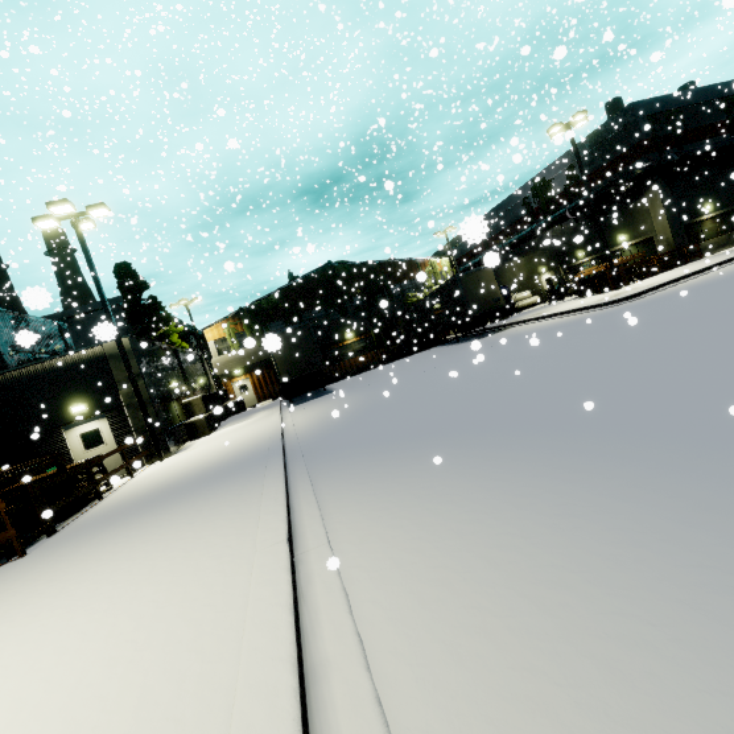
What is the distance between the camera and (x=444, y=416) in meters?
8.93

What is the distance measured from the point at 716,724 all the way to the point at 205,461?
12519 millimetres

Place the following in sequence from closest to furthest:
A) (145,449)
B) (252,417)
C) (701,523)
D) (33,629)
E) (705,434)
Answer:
(701,523)
(705,434)
(33,629)
(145,449)
(252,417)

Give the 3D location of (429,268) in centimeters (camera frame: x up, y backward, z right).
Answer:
(979, -4137, 631)

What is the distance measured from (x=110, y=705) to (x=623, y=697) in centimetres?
313

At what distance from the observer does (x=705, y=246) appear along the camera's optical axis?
27.0 metres

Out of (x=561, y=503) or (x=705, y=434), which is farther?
(x=705, y=434)

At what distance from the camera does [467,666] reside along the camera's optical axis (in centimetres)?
252

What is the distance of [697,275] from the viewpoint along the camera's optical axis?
18645 millimetres

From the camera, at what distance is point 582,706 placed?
2031 millimetres

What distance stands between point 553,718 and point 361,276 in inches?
1550

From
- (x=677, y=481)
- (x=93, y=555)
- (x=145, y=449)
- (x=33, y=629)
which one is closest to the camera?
(x=677, y=481)

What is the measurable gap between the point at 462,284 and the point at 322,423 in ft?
50.9

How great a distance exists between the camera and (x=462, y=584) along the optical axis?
129 inches

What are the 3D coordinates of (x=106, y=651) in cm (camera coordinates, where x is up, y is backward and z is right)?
(-236, -371, -215)

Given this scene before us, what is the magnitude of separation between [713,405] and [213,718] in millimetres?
5622

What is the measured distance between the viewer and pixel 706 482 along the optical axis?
3386 mm

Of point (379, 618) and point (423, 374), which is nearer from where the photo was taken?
point (379, 618)

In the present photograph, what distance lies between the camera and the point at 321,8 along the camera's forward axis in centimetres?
1012

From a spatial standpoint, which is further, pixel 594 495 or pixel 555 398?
pixel 555 398

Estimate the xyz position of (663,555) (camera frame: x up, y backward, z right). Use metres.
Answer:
(-1.26, -2.78, 2.00)

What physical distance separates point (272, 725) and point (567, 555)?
87.2 inches

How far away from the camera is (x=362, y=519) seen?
5172mm
